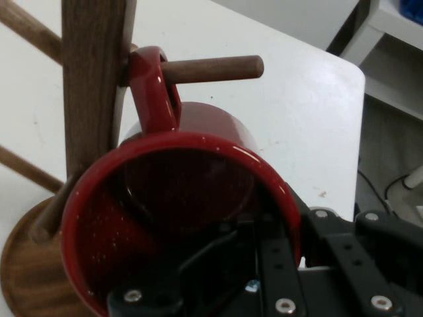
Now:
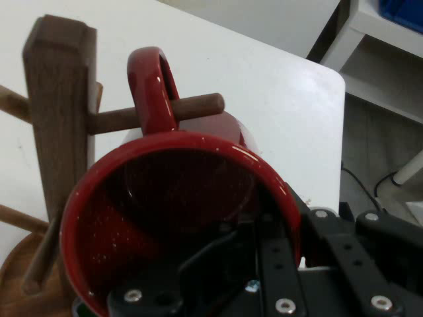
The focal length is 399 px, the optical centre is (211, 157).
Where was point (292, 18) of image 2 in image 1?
[311, 12]
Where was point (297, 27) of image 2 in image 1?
[316, 22]
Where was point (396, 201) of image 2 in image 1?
[406, 204]
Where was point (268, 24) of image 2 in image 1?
[286, 18]
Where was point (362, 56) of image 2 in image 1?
[380, 55]
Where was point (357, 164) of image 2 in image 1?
[369, 165]
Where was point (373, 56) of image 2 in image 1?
[390, 56]
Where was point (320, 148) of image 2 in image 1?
[338, 142]
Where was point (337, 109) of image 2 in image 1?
[356, 104]
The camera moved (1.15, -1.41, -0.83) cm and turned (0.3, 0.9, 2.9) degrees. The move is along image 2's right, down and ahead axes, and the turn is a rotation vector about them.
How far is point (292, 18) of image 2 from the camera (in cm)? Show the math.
Same point in image 1: (311, 12)
Lens distortion: small
Without the rotation = (311, 12) rotated by (-0.3, -0.9, -2.9) degrees = (297, 10)
Parallax in y = 10 − 18 = -8 px, too small to triangulate
Estimated depth ≈ 98.6 cm
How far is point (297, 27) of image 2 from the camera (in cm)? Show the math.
Same point in image 1: (316, 22)
Lens distortion: small
Without the rotation = (316, 22) rotated by (-0.3, -0.9, -2.9) degrees = (302, 20)
Parallax in y = 20 − 27 = -7 px, too small to triangulate
Estimated depth ≈ 100.7 cm
